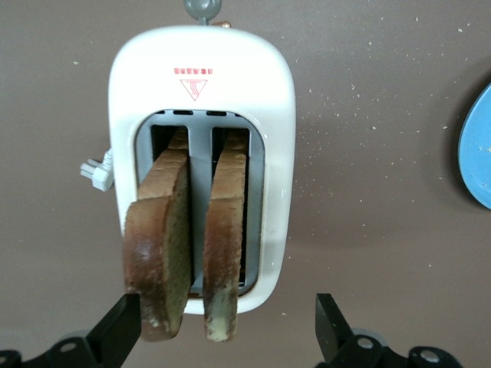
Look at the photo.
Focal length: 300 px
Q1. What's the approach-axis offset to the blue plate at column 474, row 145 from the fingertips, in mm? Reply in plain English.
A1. Counting only the direction the gripper points, the blue plate at column 474, row 145 is ahead of the jaw tips by 189 mm.

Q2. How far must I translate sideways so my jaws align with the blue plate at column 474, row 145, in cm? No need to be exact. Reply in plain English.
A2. The lateral move that lines the hand up with the blue plate at column 474, row 145 is 27 cm to the right.

